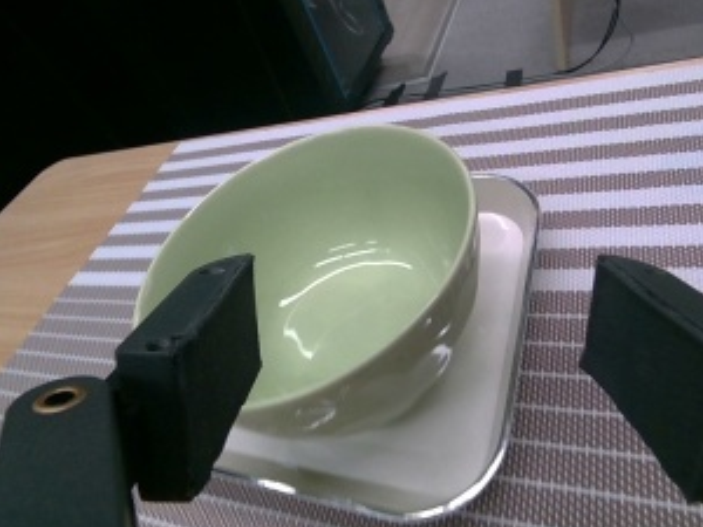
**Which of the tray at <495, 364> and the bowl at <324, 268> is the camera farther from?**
The bowl

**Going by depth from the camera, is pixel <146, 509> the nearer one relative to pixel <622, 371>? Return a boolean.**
False

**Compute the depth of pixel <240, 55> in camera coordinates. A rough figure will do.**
1297 mm

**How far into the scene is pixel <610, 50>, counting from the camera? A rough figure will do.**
1436 mm

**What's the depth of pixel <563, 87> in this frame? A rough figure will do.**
284 mm

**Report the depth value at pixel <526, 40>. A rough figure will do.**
1638 mm

